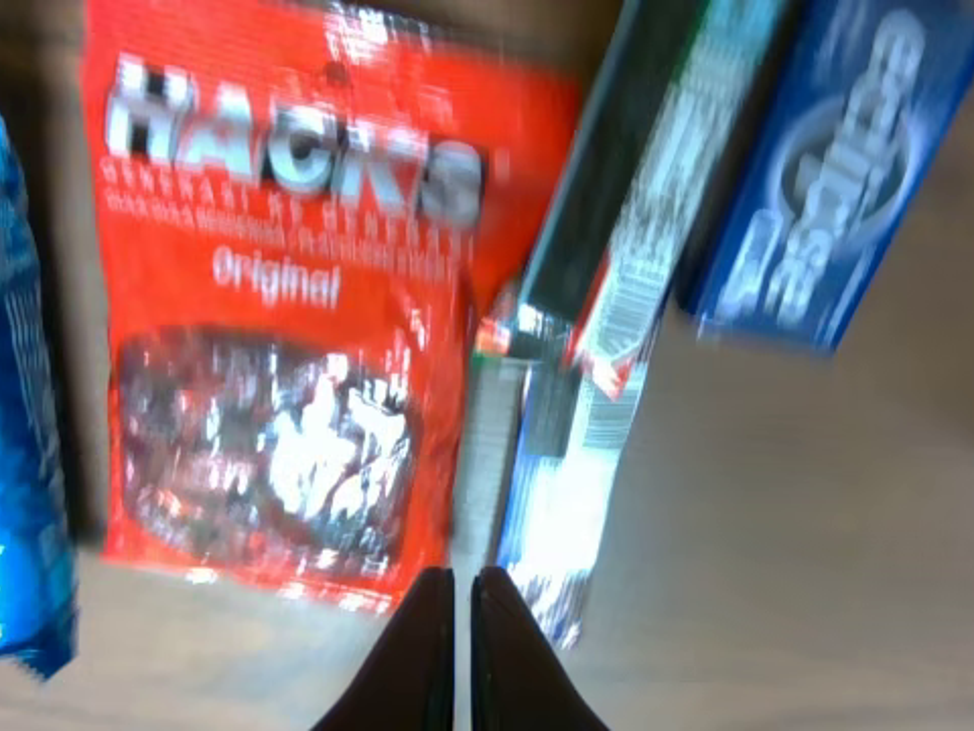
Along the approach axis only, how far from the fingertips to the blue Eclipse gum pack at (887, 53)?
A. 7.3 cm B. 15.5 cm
A. 7.3 cm
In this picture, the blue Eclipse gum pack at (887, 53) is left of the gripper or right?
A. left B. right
B. right
